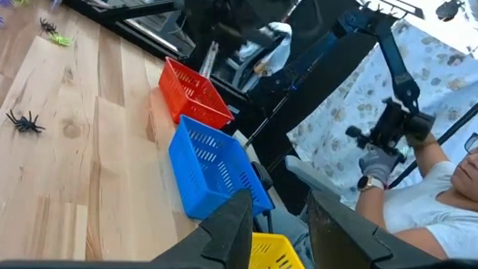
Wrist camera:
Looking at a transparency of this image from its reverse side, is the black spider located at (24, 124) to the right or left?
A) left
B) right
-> B) right
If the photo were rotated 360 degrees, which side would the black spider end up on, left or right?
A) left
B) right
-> A) left
